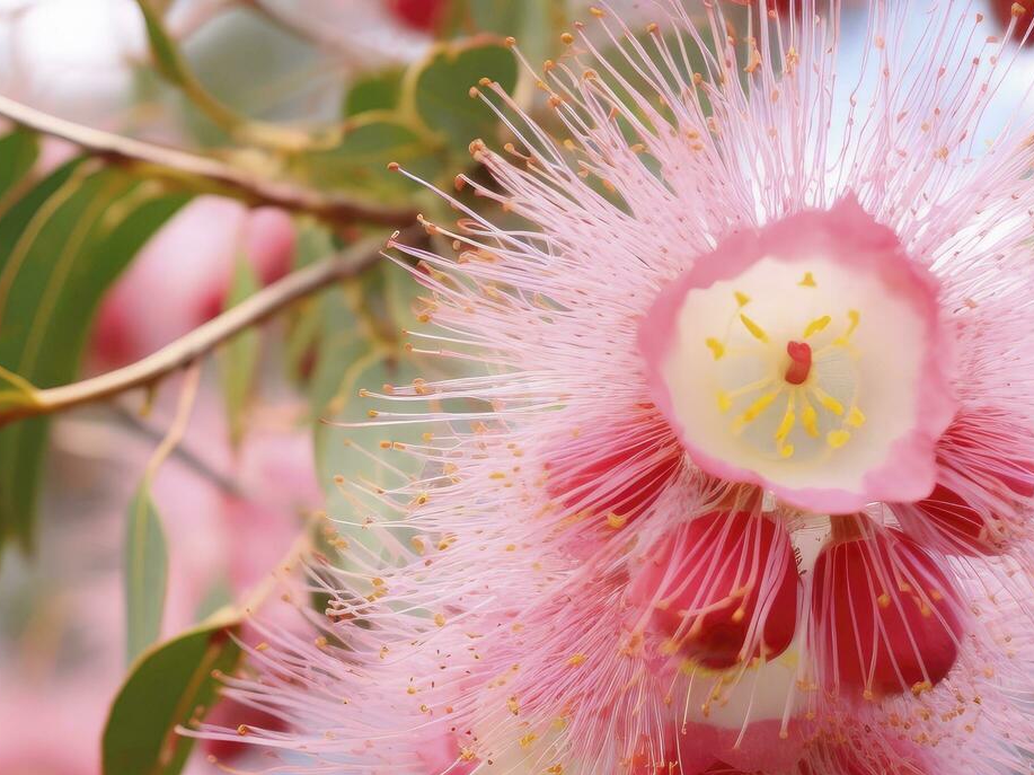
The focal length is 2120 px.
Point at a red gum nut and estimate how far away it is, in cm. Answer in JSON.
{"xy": [882, 611], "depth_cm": 13.9}
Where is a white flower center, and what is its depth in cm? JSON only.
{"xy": [807, 364], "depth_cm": 14.6}
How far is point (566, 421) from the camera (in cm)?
14.7
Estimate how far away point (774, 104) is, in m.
0.147
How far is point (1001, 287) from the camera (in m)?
0.148
